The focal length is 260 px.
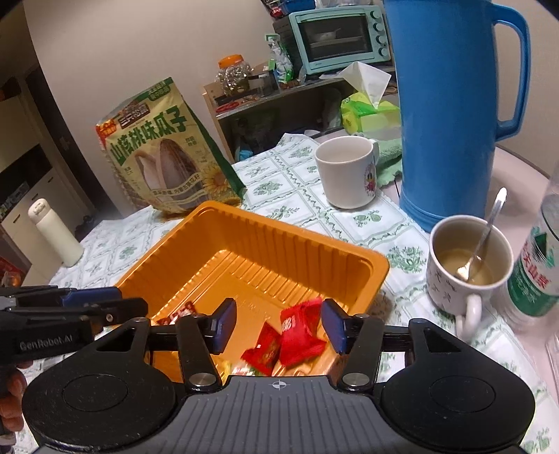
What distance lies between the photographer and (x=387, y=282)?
10.49 inches

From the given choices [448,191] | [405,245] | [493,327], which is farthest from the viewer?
[405,245]

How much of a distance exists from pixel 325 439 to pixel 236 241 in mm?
321

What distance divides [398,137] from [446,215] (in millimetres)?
269

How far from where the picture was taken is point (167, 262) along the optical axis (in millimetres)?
332

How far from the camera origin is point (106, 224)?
0.614 meters

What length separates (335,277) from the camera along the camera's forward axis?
254 millimetres

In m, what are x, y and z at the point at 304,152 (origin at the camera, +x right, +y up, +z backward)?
(0.055, 0.195, -0.544)

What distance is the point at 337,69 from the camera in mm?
925

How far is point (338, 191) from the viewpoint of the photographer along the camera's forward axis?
34.8 cm

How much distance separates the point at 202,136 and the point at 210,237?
15.4 centimetres

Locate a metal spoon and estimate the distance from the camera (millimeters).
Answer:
(470, 260), 205 millimeters

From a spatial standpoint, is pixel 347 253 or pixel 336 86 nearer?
pixel 347 253

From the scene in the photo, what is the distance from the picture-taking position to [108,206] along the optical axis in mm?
2700

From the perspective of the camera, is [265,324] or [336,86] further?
[336,86]

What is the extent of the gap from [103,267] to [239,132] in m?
0.977

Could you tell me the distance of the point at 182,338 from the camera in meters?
0.076

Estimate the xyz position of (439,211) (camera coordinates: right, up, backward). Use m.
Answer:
(0.196, 0.037, -0.275)
